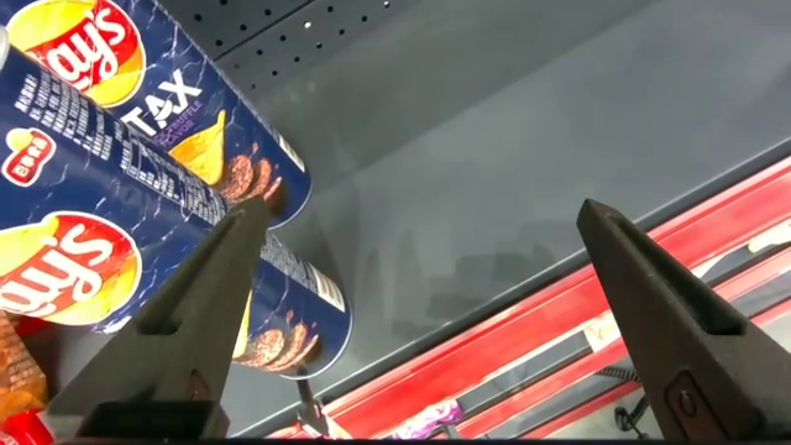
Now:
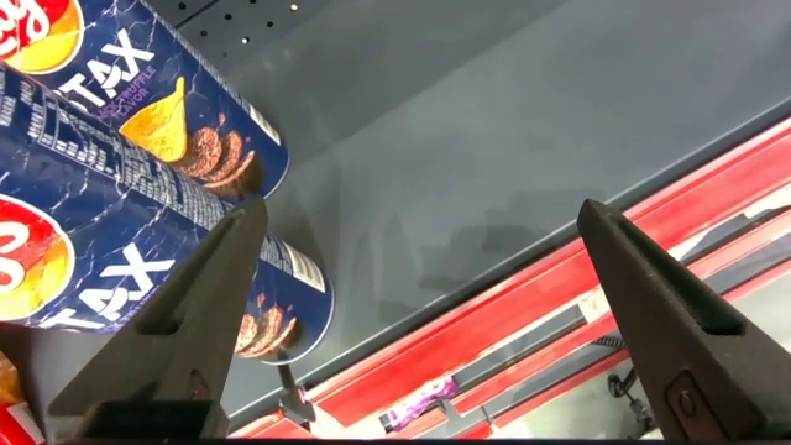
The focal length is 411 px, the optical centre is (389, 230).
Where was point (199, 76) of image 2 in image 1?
[238, 109]
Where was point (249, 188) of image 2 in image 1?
[274, 211]
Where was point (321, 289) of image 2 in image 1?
[342, 309]
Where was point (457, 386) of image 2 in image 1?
[463, 412]
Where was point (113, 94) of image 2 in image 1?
[163, 125]
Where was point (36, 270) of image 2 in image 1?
[111, 281]
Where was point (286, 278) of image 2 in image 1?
[312, 297]
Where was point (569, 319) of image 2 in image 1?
[574, 348]
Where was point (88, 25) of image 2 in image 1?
[149, 66]
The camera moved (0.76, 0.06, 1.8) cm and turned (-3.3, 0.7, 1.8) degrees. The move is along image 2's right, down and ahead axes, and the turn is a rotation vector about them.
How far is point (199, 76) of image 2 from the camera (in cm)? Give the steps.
In image 1: (238, 109)
Lens distortion: small
Without the rotation = (238, 109) rotated by (3.3, -0.7, -1.8) degrees = (225, 87)
Parallax in x = 225 - 199 = 26 px
Pixels from centre = 225 - 389 = -164 px
Depth = (focal length * move right - pixels from centre * move ahead) / parallax = (411 * 0.76 - (-164) * 1.8) / 26 = (312.36 - (-295.2)) / 26 = 607.56 / 26 = 23.4 cm
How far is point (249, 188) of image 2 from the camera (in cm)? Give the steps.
In image 1: (274, 211)
Lens distortion: small
Without the rotation = (274, 211) rotated by (3.3, -0.7, -1.8) degrees = (267, 191)
Parallax in x = 267 - 249 = 18 px
Pixels from centre = 267 - 389 = -122 px
Depth = (focal length * move right - pixels from centre * move ahead) / parallax = (411 * 0.76 - (-122) * 1.8) / 18 = (312.36 - (-219.6)) / 18 = 531.96 / 18 = 29.6 cm
